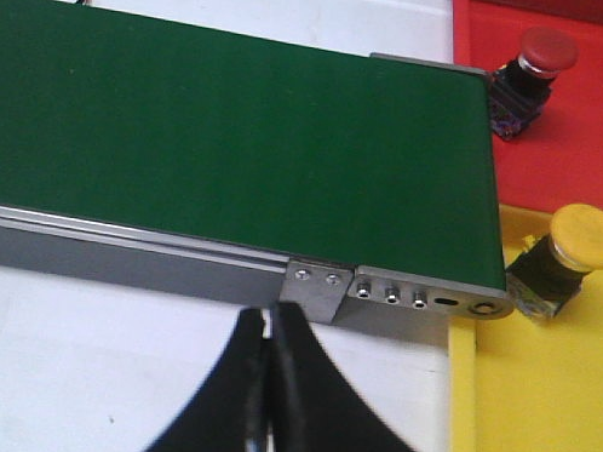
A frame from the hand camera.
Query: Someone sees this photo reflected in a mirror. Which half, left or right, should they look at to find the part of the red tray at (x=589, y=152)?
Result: left
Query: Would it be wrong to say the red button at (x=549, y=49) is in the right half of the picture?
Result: no
